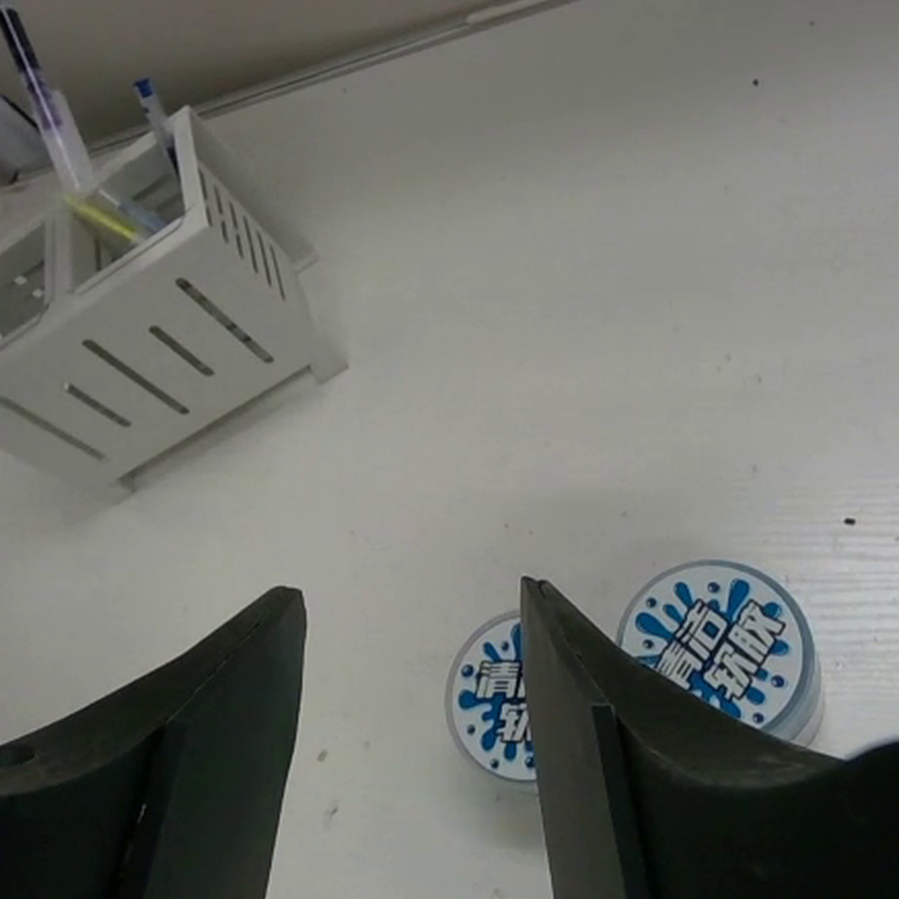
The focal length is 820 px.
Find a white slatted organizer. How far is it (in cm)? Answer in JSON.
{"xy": [81, 356], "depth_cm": 42.9}
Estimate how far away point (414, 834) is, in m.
0.356
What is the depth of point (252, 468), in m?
0.490
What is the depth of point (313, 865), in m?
0.370
